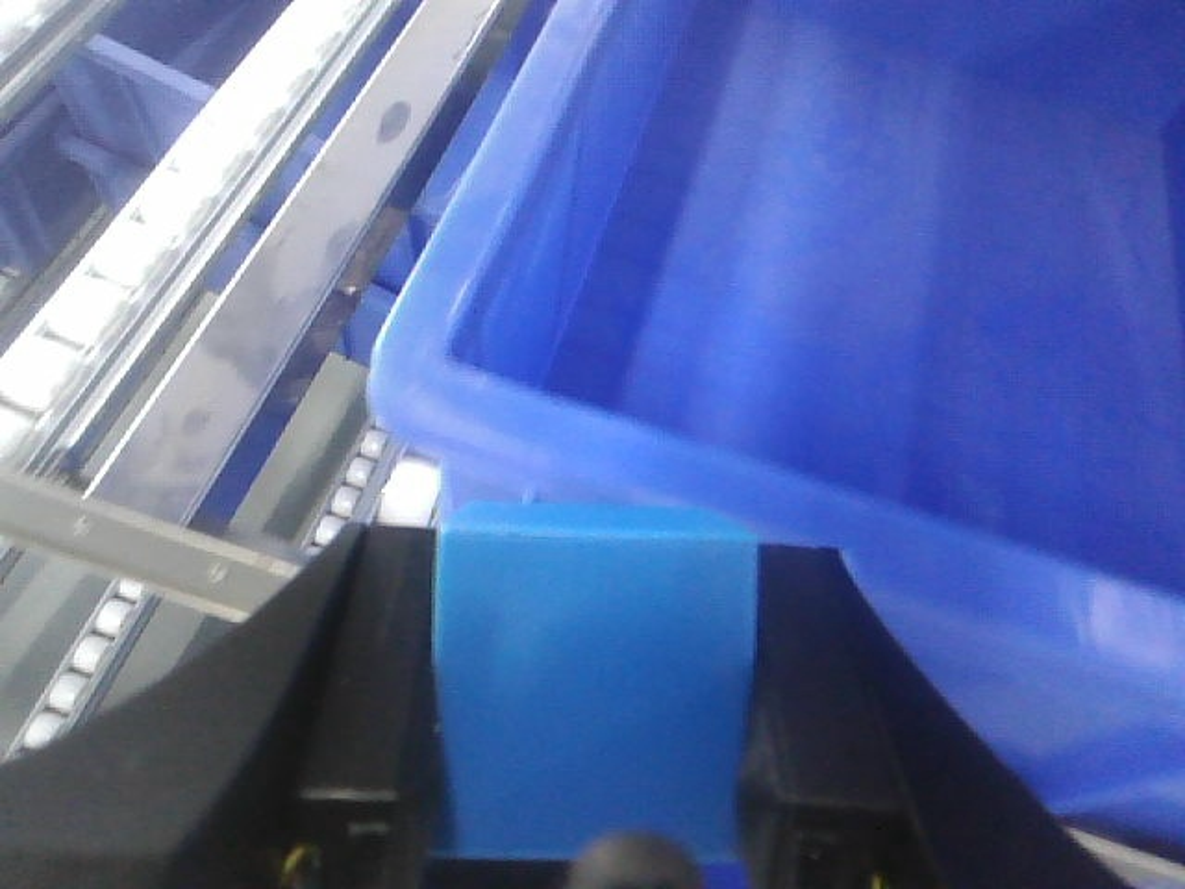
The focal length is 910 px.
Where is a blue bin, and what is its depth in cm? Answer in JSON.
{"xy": [817, 269], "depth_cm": 48.0}
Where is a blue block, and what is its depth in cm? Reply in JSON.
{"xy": [595, 625], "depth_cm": 9.6}
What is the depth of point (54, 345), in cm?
41.8
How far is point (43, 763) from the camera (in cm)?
6.7
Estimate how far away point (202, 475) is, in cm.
36.3
